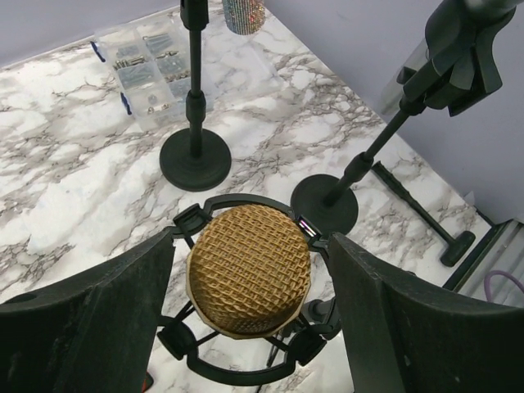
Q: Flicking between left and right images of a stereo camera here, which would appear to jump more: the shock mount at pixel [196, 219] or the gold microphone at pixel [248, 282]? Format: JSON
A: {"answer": "the gold microphone"}
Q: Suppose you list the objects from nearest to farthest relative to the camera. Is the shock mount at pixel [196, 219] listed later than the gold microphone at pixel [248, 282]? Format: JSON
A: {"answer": "yes"}
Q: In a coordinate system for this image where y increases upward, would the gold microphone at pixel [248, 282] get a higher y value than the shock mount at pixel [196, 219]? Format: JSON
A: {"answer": "no"}
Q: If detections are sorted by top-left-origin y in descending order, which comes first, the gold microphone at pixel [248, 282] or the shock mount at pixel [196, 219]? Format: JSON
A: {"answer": "the gold microphone"}
